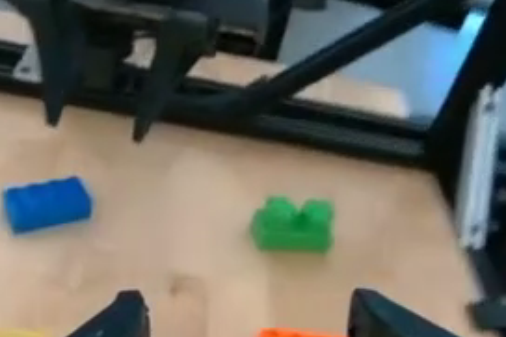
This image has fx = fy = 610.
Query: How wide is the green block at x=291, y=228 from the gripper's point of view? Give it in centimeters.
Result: ~4.0 centimeters
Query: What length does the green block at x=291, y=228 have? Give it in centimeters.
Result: ~6.3 centimeters
